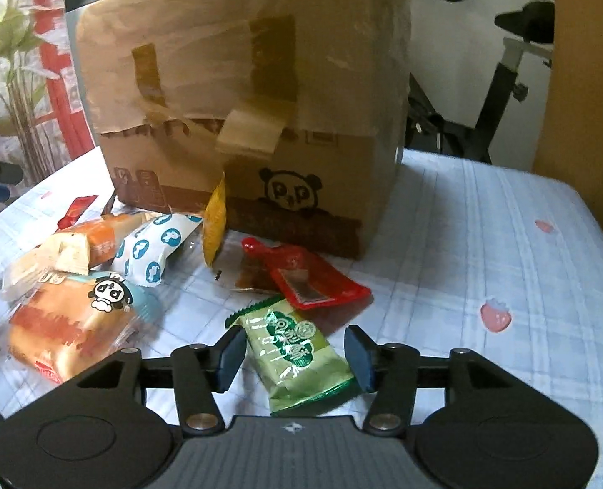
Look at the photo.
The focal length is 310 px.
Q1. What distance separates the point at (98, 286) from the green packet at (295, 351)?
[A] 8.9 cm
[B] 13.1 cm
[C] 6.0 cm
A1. B

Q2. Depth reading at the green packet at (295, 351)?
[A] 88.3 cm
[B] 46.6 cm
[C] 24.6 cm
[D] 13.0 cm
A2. D

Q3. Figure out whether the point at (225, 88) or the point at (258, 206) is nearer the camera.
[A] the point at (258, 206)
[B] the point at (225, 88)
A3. B

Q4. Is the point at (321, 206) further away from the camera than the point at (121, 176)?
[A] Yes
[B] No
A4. B

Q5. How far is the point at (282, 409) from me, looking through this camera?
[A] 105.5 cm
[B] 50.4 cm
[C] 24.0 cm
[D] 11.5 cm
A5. D

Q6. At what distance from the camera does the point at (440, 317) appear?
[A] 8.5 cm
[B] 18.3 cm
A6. B

